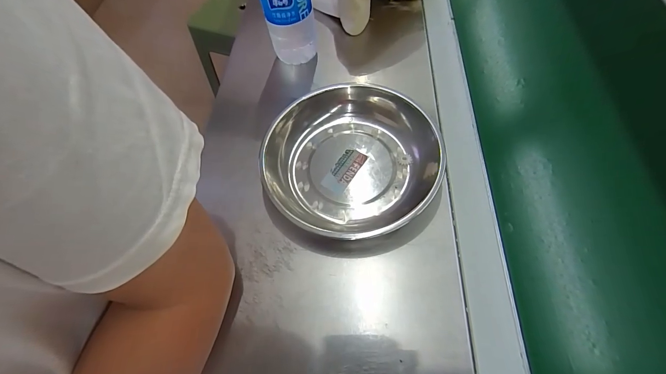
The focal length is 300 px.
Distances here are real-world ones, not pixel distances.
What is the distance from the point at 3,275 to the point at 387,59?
0.554 meters

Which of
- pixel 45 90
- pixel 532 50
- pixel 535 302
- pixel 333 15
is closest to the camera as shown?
pixel 45 90

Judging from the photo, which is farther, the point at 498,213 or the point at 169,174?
the point at 498,213

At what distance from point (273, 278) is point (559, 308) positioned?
260 mm

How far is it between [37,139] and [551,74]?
0.797 meters

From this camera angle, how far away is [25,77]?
4.52 inches

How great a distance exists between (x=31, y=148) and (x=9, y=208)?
0.087 ft

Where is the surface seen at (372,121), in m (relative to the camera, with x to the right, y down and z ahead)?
(0.047, -0.079, 0.354)

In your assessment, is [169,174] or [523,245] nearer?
[169,174]

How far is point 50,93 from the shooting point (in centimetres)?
12.3

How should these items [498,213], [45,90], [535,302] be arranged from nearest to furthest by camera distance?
1. [45,90]
2. [535,302]
3. [498,213]

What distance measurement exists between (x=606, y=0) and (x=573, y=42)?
0.081 metres

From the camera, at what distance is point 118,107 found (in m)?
0.158

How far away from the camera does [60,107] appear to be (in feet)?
0.414

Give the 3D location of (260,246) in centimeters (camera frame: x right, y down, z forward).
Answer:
(-7.5, 6.1, 30.5)

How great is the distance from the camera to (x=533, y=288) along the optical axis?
27.1cm

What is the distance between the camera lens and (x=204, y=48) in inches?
39.04

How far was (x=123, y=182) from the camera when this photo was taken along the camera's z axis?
5.98 inches

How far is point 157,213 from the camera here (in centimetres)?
16.9

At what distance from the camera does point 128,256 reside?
0.161 metres

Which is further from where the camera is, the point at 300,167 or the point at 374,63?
the point at 374,63

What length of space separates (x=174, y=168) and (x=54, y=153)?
6.5 cm

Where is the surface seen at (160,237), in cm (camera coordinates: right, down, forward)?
(-9.9, 2.9, 17.0)
